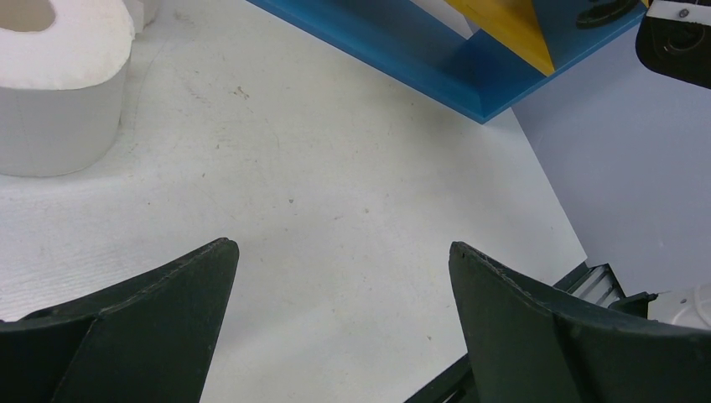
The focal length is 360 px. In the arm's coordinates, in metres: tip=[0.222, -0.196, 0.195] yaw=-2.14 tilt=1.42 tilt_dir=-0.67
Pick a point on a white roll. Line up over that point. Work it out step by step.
White roll: at (65, 37)
Spot straight below the gripper: (214, 319)
Gap right in the picture ≈ -0.136 m
Gap up in the picture ≈ 0.121 m
Picture right, in the arm's axes = (cos(yaw), sin(yaw)) = (cos(-2.14), sin(-2.14)) = (-0.539, -0.842)
Picture up, in the arm's axes = (-sin(yaw), cos(yaw)) = (0.842, -0.539)
Move = gap right × picture right + gap up × picture up = -0.136 × (-0.539, -0.842) + 0.121 × (0.842, -0.539) = (0.175, 0.049) m
Target = tip + move = (0.222, -0.196) + (0.175, 0.049) = (0.397, -0.147) m
Distance to move = √(0.175² + 0.049²) = 0.182 m
Lined up before the move (within 0.02 m)? 0.182 ≥ 0.02, so no
